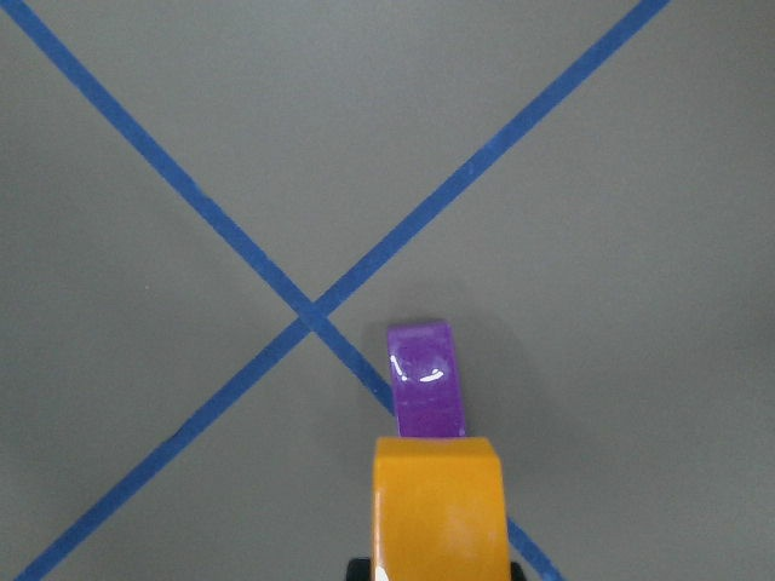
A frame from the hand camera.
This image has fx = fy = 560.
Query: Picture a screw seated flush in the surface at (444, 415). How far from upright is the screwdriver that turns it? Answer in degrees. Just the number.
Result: 9
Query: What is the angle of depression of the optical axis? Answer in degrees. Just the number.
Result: 86
